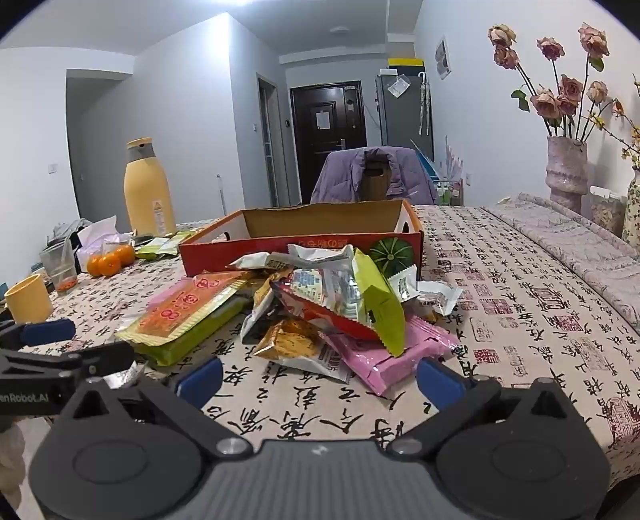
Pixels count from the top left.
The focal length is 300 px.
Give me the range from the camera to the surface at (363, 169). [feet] 4.2 ft
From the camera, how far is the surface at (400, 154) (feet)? 4.0 ft
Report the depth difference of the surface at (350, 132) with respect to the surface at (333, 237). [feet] 13.1 ft
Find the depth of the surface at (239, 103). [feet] 8.4 ft
